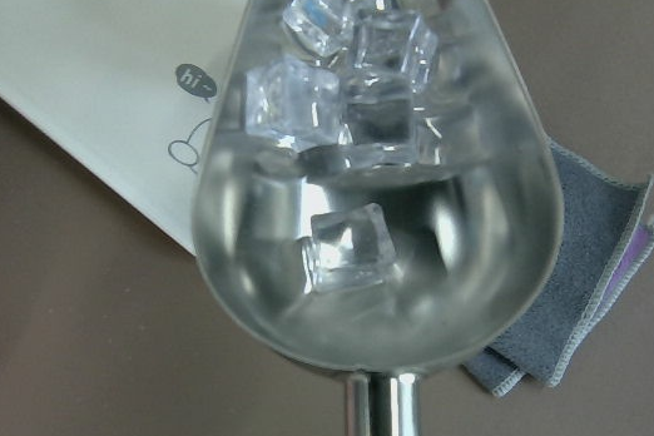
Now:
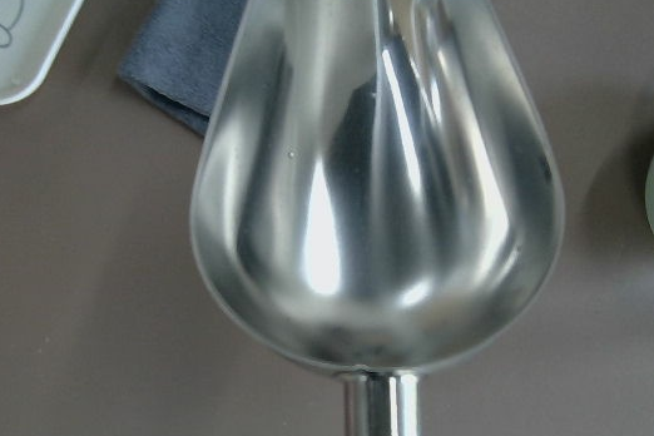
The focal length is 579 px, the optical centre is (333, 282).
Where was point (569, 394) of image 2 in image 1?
out of view
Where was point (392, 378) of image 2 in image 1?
moved
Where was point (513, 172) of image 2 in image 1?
moved
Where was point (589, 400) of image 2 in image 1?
out of view
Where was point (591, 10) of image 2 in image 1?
out of view
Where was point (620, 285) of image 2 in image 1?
out of view
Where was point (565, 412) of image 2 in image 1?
out of view
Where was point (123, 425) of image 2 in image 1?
out of view
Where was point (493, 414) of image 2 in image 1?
out of view
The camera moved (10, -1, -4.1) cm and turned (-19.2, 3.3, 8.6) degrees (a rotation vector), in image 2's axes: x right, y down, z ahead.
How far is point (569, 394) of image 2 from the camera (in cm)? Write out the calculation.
In image 1: out of view, so can't triangulate
Depth by eye ≈ 40.0 cm
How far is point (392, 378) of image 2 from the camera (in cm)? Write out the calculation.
In image 1: it moved, so can't triangulate
Depth by eye ≈ 12.2 cm
